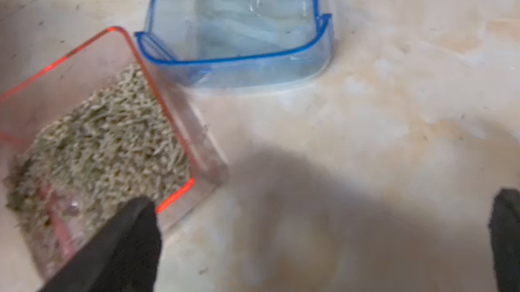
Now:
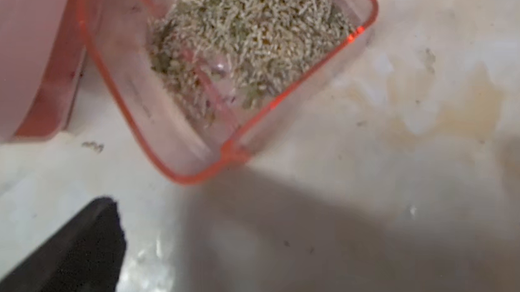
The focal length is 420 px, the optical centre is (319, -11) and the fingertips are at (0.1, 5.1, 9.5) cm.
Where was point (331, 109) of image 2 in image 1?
[177, 254]
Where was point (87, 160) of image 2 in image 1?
out of view
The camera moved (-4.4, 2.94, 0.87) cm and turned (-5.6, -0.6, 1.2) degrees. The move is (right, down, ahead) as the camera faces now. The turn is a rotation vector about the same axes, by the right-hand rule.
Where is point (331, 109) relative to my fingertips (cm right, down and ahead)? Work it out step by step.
Match in image 1: (177, 254)
Lens distortion: small
With the camera's turn undone = (177, 254) rotated by (5.6, 0.6, -1.2) degrees = (194, 202)
Shift in x = 194 - 331 = -137 px
Pixels from centre = 194 - 319 = -125 px
Depth = (focal length * move right - pixels from centre * move ahead) / shift = (420 * (-4.4) - (-125) * 0.87) / (-137) = (-1848 - (-108.75)) / (-137) = -1739.25 / (-137) = 12.7 cm
Right of the camera ~ 0.4 cm
Down from the camera ~ 3.4 cm
Offset = (right, down, depth) - fingertips = (0.4, 3.4, 12.7) - (0.1, 5.1, 9.5) = (0.3, -1.7, 3.2) cm
Between the fingers? no
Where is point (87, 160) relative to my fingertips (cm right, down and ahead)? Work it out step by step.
Match in image 1: out of view, so can't triangulate
Depth by eye ~ 12.6 cm
Right of the camera ~ -7.0 cm
Down from the camera ~ 4.8 cm
Offset = (right, down, depth) - fingertips = (-7.0, 4.8, 12.6) - (0.1, 5.1, 9.5) = (-7.1, -0.3, 3.1) cm
Between the fingers? no
